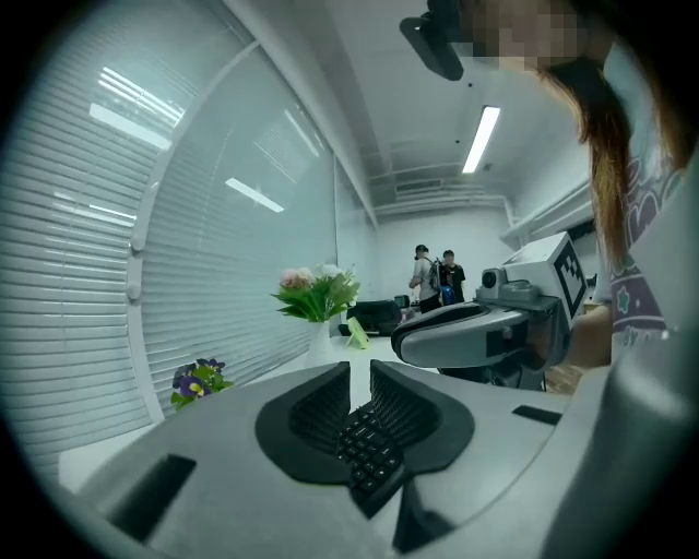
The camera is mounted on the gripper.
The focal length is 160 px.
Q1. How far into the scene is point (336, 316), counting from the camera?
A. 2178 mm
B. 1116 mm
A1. B. 1116 mm

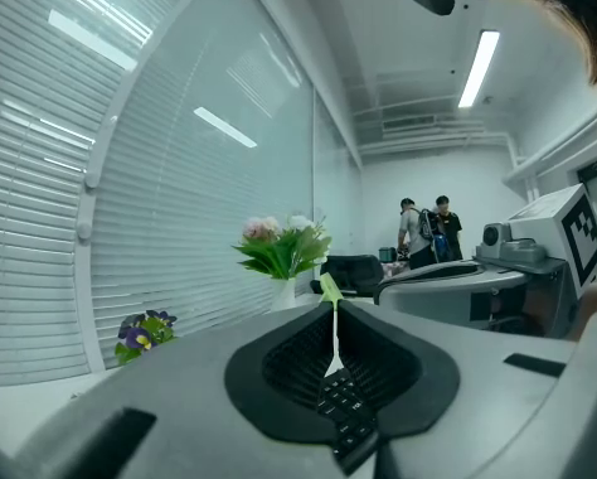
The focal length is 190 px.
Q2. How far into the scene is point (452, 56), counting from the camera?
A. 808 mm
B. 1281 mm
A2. B. 1281 mm

